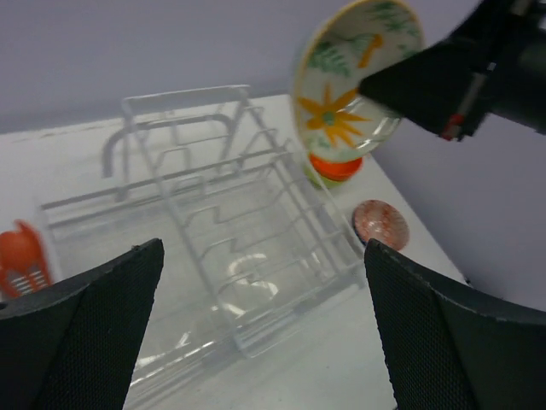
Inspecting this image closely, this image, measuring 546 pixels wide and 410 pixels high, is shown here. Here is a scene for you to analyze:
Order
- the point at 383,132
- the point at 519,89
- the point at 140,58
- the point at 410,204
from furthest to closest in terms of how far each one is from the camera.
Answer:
1. the point at 410,204
2. the point at 140,58
3. the point at 383,132
4. the point at 519,89

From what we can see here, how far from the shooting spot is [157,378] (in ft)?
1.480

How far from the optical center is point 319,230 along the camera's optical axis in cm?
68.6

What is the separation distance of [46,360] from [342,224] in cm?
66.5

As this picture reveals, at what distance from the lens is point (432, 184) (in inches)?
31.72

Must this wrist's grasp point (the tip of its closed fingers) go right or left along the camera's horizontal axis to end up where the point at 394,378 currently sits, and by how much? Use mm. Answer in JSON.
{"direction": "right", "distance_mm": 47}

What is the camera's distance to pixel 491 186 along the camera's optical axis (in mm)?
702

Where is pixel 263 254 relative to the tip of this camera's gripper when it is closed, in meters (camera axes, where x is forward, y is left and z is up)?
(0.461, 0.020, -0.062)

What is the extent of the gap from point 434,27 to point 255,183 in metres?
0.504

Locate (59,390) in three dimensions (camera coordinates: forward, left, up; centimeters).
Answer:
(8.3, 5.5, -4.6)

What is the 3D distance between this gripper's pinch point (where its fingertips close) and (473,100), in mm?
184

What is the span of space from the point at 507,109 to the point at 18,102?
677 millimetres

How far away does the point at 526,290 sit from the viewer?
708 mm

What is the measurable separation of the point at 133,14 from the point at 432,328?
2.027ft

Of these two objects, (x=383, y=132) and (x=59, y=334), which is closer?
(x=59, y=334)

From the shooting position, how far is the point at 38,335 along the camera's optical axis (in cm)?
7.6

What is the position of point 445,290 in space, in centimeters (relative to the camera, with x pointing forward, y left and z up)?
(8.6, -4.4, -2.2)

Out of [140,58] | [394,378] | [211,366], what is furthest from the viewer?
[140,58]

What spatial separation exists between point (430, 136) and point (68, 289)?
0.821 metres

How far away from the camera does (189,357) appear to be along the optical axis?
0.479 m

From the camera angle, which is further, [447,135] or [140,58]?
[140,58]

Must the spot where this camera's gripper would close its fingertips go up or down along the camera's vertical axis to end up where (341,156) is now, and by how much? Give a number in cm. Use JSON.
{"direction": "up", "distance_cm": 6.6}

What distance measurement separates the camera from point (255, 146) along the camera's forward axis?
2.447 ft

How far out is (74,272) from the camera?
19.01 inches

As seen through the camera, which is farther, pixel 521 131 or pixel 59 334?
pixel 521 131

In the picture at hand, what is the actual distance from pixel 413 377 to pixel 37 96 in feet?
2.232

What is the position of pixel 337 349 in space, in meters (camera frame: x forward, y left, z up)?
(0.565, -0.100, -0.242)
